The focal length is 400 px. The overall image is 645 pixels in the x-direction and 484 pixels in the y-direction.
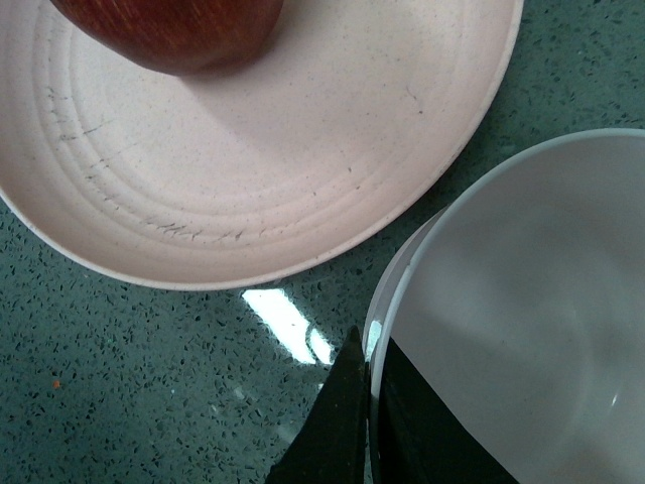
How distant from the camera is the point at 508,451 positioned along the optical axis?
134 millimetres

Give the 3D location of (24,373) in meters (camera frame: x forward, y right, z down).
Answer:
(0.181, -0.136, 0.058)

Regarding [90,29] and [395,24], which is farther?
[395,24]

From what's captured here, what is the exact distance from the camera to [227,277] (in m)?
0.143

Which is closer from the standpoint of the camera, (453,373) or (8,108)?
(453,373)

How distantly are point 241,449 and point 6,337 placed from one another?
0.404 ft

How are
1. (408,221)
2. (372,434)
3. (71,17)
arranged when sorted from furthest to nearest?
(408,221) → (71,17) → (372,434)

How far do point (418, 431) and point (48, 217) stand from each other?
16.3 cm

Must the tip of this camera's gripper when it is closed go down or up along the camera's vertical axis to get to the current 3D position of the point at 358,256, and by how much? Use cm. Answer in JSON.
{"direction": "up", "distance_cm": 1.9}

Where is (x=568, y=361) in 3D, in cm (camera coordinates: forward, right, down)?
(13.8, 8.5, 4.0)

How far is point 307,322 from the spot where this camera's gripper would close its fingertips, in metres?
0.063

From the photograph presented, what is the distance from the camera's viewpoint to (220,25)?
0.435 feet

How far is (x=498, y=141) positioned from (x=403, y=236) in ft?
0.172

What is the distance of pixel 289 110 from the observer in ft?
0.544

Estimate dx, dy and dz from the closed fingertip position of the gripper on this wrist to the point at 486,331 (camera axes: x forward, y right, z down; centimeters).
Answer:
(3.8, 4.9, 0.7)

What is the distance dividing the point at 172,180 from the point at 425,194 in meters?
0.105

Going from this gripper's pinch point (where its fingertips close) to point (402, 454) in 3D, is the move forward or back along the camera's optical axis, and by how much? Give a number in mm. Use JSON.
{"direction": "back", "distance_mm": 31}

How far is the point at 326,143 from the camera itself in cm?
16.2

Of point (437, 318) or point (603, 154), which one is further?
point (437, 318)

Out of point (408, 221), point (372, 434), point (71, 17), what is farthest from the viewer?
point (408, 221)

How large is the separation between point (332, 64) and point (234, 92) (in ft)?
0.141

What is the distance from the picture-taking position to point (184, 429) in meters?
0.165

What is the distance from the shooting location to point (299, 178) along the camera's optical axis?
0.532 feet

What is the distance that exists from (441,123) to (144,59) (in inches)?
4.22

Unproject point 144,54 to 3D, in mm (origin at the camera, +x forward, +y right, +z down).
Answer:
(135, -60, -65)

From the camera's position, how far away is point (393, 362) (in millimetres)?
84

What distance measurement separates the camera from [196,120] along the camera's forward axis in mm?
172
